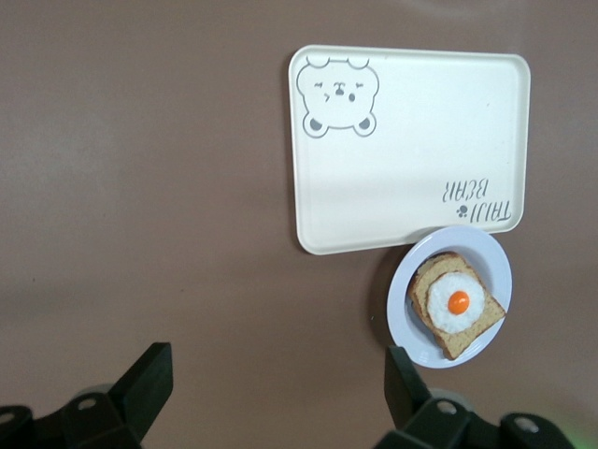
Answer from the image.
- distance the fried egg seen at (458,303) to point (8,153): 58.9 centimetres
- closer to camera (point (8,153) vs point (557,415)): Point (8,153)
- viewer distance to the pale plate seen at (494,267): 55.8 centimetres
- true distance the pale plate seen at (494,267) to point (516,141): 20.1 centimetres
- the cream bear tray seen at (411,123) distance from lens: 51.2 centimetres
